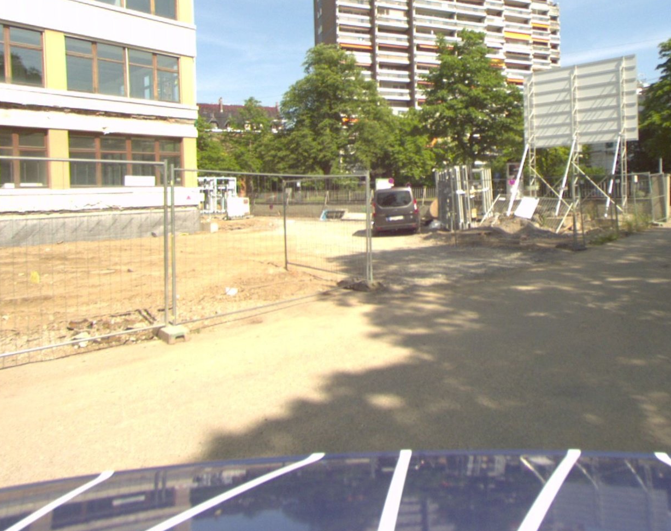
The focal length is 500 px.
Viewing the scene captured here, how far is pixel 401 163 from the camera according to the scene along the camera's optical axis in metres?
51.1

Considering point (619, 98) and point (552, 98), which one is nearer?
point (619, 98)

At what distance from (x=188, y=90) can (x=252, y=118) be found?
19.9m

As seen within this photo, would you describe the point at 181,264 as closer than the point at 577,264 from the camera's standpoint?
No

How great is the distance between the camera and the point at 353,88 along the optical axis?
116ft

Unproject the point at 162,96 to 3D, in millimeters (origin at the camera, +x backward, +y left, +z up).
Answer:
(-28531, 9425, 9493)

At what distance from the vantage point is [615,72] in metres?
18.3

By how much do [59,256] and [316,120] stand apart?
23.9 m

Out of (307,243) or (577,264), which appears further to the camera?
(307,243)

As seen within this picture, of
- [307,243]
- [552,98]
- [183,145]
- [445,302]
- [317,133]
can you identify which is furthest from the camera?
[317,133]

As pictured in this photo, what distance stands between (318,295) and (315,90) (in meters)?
30.0

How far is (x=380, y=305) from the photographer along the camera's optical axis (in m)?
7.88

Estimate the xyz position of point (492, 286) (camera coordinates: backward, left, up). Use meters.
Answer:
(-9.12, -2.99, -0.40)

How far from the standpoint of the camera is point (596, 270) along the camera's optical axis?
389 inches

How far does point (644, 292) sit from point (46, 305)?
31.4ft

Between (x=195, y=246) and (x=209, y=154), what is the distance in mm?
28027

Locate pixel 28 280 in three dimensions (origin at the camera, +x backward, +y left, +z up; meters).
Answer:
(-11.55, 6.23, -0.24)

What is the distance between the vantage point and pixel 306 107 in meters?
36.8

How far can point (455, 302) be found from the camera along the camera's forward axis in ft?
25.5

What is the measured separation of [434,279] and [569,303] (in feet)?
10.7

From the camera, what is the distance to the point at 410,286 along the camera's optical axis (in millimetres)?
9592

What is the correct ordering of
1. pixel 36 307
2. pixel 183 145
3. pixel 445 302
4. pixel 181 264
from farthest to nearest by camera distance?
pixel 183 145 → pixel 181 264 → pixel 36 307 → pixel 445 302

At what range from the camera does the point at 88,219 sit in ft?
78.0
